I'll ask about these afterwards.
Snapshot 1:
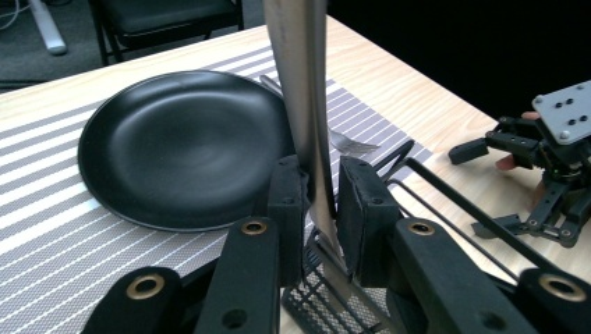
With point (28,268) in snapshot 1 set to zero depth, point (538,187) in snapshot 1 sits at 65 millimetres.
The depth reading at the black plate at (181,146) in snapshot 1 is 306 millimetres.
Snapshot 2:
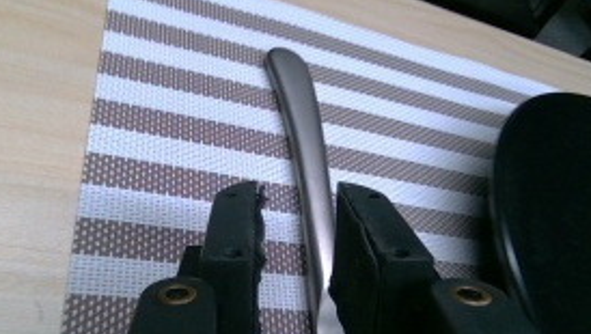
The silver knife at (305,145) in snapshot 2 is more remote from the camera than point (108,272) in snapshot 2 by 49 millimetres.
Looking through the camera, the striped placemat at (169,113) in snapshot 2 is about 161 millimetres away.
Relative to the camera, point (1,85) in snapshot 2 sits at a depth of 140 millimetres.
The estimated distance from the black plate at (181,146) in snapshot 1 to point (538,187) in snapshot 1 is 350 millimetres.
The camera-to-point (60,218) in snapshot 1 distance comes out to 248 millimetres.
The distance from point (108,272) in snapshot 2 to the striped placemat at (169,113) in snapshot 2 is 62 millimetres.
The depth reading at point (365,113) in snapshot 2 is 207 millimetres.
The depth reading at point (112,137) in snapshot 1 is 292 millimetres.
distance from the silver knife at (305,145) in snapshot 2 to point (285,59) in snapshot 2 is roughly 44 millimetres
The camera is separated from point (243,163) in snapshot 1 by 303 millimetres.
